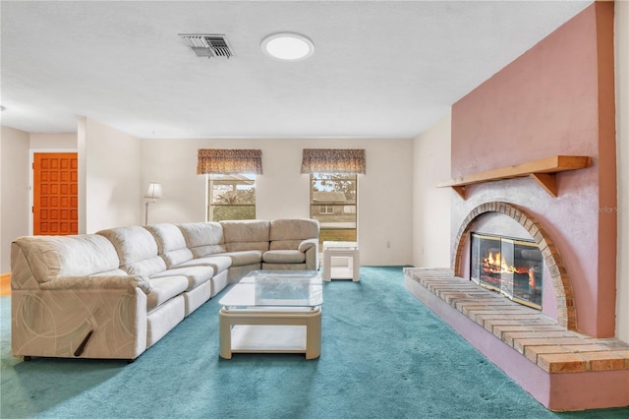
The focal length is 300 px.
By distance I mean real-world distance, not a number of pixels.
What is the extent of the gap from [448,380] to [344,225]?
408 centimetres

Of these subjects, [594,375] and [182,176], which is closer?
[594,375]

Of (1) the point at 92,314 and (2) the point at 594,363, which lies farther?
(1) the point at 92,314

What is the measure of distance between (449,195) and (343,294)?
2.01 metres

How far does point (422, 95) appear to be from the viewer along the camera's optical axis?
3.50 m

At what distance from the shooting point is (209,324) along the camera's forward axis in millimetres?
2807

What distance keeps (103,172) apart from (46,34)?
9.44 ft

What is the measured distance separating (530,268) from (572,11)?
6.01 feet

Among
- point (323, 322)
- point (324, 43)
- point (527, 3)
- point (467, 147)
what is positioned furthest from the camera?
point (467, 147)

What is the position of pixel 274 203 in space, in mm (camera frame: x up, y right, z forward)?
(121, -755, 5746)

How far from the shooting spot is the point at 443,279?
3318mm

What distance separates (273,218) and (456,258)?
11.0 feet

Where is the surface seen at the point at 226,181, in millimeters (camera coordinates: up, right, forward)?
(548, -1722, 5934)

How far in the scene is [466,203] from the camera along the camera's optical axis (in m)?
3.37

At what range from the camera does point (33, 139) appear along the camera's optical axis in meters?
5.36

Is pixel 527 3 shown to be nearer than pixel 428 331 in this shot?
Yes

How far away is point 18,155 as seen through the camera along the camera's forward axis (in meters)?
5.14

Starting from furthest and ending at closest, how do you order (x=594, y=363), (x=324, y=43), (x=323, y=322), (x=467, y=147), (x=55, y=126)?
1. (x=55, y=126)
2. (x=467, y=147)
3. (x=323, y=322)
4. (x=324, y=43)
5. (x=594, y=363)

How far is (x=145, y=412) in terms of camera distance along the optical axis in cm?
159

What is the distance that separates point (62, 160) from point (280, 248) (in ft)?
14.0

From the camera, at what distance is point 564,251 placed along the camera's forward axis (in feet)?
6.84

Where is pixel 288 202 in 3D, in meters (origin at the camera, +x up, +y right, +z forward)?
(0.14, -0.49, 5.75)

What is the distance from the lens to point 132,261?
306 cm
